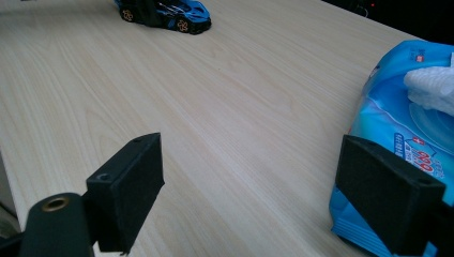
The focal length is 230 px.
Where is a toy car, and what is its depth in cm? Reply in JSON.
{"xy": [171, 13], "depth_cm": 34.3}
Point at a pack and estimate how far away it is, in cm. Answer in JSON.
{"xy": [396, 111], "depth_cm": 17.2}
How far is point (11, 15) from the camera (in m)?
0.349
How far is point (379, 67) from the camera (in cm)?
23.3
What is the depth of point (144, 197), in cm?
7.9
